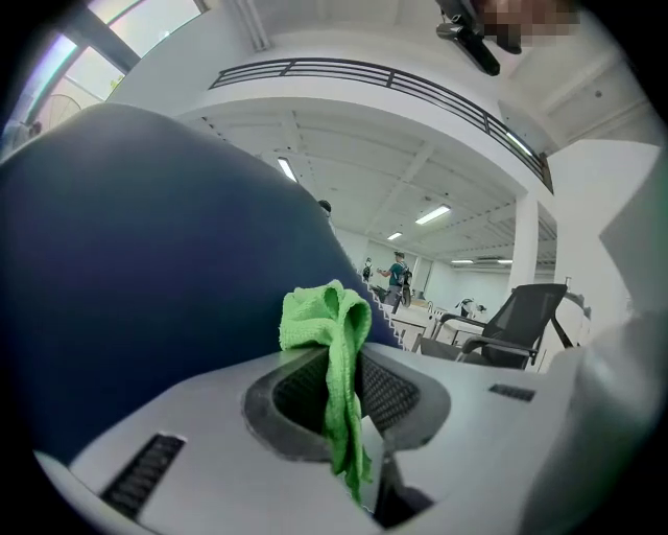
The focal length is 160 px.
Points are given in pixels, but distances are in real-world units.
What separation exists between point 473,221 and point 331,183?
3524mm

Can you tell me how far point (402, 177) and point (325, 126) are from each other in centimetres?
154.3

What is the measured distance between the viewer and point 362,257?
5351mm

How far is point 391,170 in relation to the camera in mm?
2514

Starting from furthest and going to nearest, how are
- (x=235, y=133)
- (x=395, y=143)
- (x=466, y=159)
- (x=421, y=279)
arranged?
(x=421, y=279)
(x=235, y=133)
(x=395, y=143)
(x=466, y=159)

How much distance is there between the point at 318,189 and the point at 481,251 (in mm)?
5497

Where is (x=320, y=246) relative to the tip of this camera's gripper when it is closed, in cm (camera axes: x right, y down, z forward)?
(-2.3, -7.4, 4.5)

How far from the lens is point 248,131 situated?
217.4 cm

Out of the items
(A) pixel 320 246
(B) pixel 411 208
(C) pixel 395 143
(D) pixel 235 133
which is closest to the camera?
(A) pixel 320 246

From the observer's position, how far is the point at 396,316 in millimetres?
1298

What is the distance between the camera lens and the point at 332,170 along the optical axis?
308.9cm

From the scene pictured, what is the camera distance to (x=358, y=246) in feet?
17.706

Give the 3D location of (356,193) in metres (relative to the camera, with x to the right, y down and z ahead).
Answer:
(0.523, -1.862, 3.799)

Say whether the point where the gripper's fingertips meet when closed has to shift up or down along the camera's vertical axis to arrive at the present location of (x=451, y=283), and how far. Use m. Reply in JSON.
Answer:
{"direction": "down", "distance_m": 0.593}

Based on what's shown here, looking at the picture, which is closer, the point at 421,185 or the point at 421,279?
the point at 421,185

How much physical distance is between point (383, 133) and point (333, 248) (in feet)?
8.243

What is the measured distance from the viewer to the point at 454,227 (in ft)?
11.716

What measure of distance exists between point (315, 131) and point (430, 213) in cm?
266.8

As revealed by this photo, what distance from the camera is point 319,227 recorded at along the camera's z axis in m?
0.164

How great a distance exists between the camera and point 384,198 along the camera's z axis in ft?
11.664

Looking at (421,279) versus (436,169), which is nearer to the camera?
(436,169)

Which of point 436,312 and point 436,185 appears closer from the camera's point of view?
point 436,185

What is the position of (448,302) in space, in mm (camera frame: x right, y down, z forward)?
(4160, 1329, 5059)

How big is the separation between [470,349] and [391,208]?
4119 millimetres

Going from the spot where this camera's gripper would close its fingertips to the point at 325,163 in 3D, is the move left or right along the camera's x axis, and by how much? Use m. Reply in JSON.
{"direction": "left", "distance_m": 0.228}

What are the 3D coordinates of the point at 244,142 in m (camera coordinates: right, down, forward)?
(-1.915, -2.611, 2.534)

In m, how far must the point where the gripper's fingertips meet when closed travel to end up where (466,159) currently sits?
2.393
